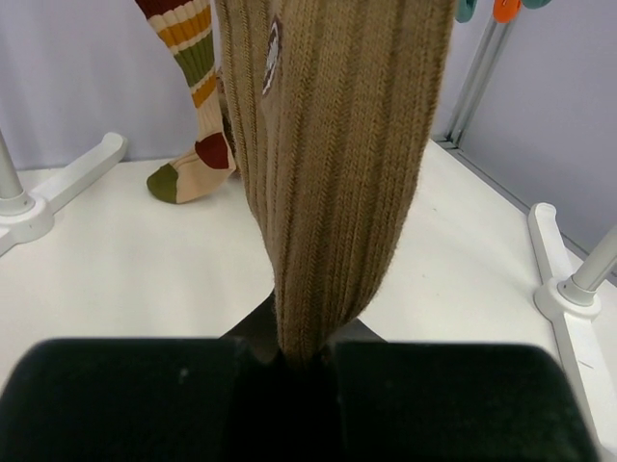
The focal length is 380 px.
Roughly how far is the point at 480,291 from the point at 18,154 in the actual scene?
about 60.9 centimetres
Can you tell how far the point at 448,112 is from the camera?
about 75.0 centimetres
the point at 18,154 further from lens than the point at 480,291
yes
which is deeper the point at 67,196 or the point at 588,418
the point at 67,196
